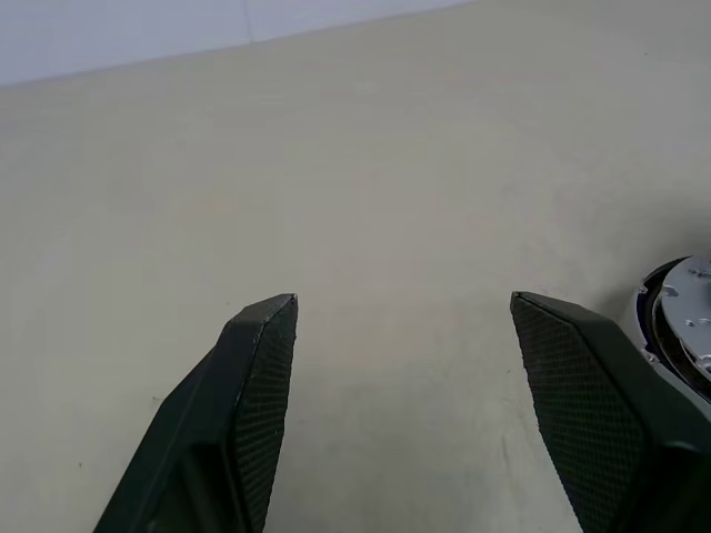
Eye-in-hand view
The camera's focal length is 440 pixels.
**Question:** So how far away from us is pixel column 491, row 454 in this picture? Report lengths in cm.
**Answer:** 15.3 cm

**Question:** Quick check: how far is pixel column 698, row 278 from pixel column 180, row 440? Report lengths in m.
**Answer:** 0.206 m

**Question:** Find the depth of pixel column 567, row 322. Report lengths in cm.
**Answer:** 7.8 cm

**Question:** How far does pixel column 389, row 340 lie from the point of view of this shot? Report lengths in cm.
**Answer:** 18.9 cm

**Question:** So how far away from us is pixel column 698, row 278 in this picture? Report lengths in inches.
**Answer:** 7.1 in

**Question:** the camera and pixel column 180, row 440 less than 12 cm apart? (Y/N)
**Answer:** Y

